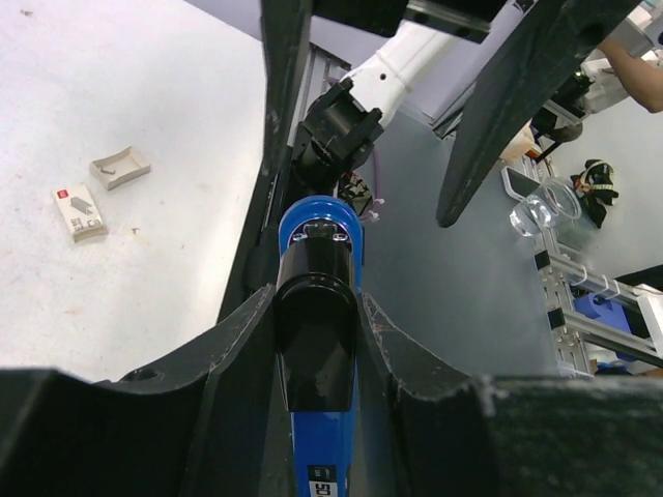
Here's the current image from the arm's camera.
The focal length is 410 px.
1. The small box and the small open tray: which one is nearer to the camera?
small box
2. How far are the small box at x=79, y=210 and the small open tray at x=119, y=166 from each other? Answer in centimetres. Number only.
8.0
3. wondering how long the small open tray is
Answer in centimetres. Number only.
5.2
